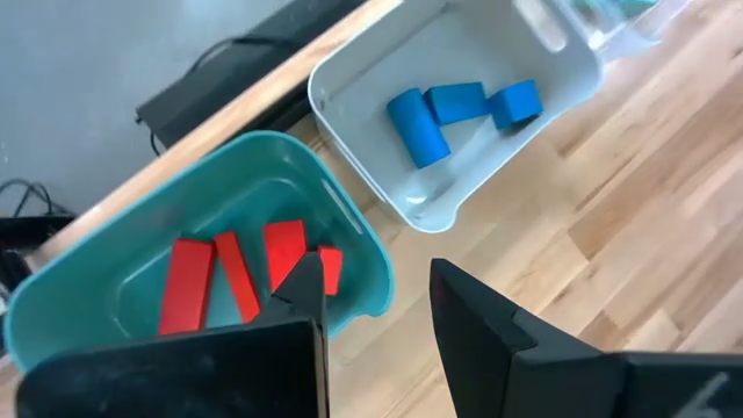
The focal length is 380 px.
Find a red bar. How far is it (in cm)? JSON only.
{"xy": [192, 257], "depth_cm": 28.2}
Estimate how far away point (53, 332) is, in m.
0.230
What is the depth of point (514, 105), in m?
0.314
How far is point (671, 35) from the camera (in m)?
0.385
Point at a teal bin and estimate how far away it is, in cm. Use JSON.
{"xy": [86, 303], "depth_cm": 26.0}
